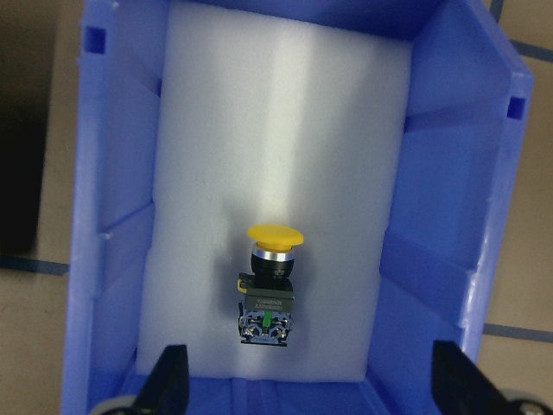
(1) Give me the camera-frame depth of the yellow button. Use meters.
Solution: 0.273 metres
